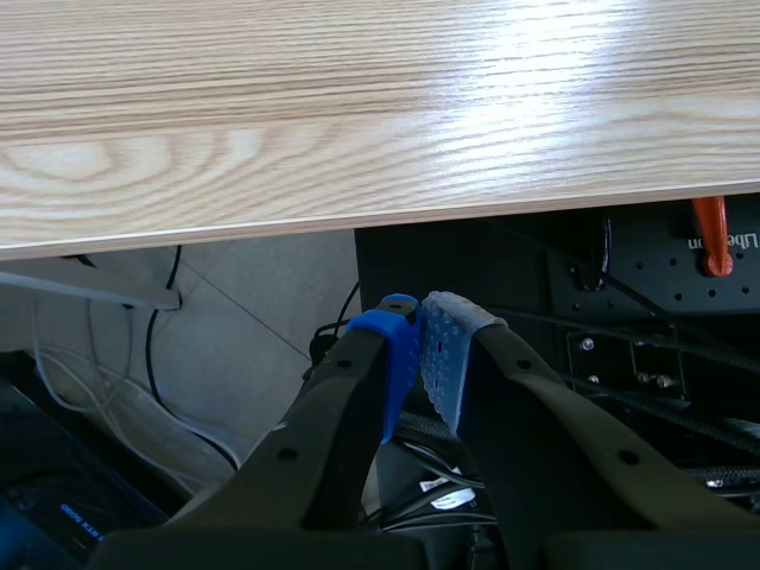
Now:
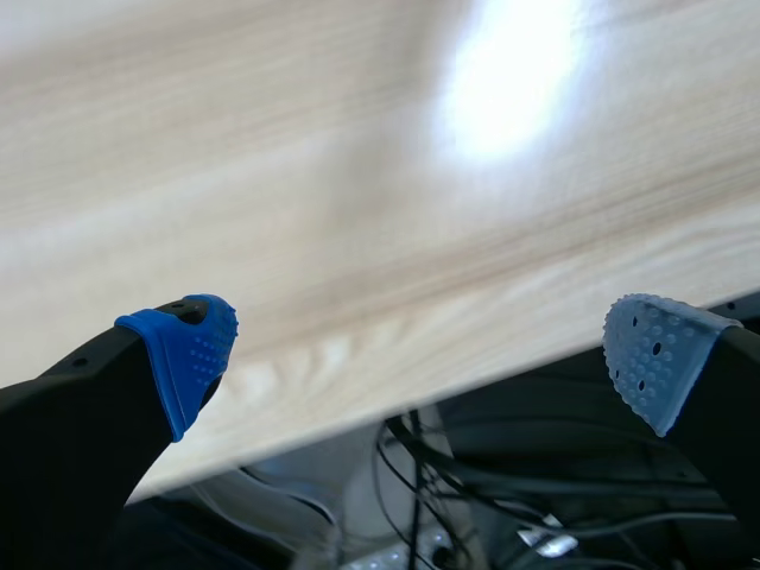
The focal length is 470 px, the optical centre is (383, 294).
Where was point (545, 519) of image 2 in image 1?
[452, 470]
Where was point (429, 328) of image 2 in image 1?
[357, 145]
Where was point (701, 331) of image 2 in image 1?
on the gripper
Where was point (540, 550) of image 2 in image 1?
[436, 500]
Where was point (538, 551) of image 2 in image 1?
[432, 501]
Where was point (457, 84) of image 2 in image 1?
out of view
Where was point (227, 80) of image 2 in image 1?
out of view
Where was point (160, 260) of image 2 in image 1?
out of view
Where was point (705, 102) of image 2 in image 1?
out of view
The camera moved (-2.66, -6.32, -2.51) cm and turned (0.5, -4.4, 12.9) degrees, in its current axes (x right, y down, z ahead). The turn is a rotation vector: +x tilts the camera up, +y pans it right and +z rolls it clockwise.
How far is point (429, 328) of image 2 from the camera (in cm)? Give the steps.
In image 1: (357, 145)
Lens distortion: small
With the camera's turn undone = (357, 145) rotated by (-0.5, 4.4, -12.9) degrees = (361, 156)
Disparity in y = 156 - 328 = -172 px
Pixels from centre = 156 - 294 = -138 px
Depth = (focal length * move down - pixels from centre * move ahead) / disparity = (470 * (-6.32) - (-138) * (-2.51)) / (-172) = (-2970.4 - 346.38) / (-172) = -3316.78 / (-172) = 19.3 cm
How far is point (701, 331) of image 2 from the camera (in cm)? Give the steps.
In image 1: it moves with the camera, so can't triangulate
Estimated depth ~ 8.1 cm
